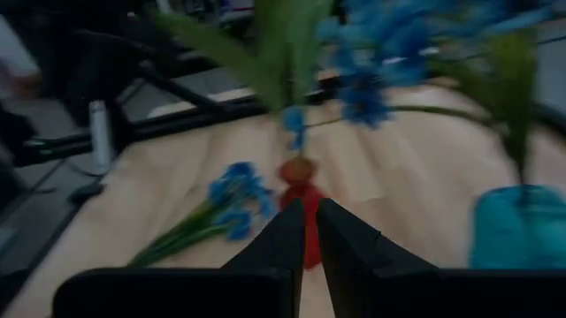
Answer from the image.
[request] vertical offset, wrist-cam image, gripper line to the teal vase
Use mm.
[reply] Down 63mm
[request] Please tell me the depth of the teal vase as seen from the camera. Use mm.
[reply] Around 201mm
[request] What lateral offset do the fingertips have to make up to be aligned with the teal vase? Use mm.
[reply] Right 155mm
